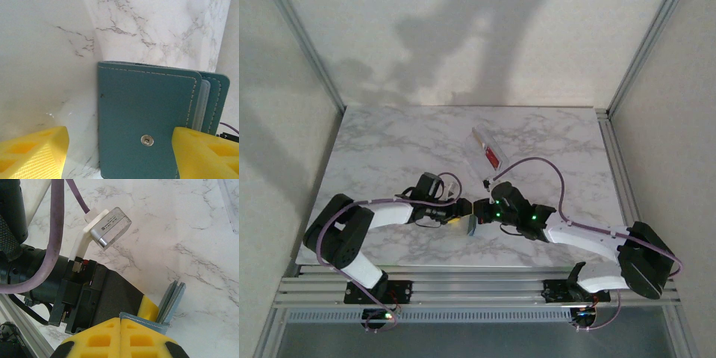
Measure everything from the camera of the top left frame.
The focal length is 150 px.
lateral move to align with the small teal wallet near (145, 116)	0.7 inches to the right.
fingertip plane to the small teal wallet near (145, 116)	0.3 inches.
